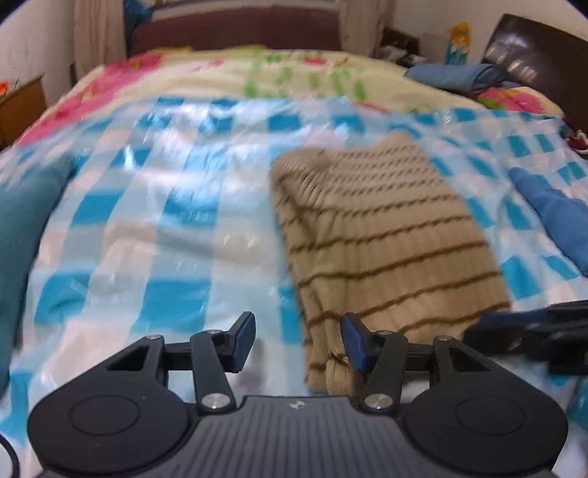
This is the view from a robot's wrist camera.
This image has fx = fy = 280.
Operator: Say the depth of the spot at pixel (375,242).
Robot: 19.0 centimeters
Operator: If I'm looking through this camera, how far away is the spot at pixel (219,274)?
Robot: 21.2 centimeters
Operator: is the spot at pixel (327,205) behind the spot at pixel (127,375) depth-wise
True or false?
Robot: true
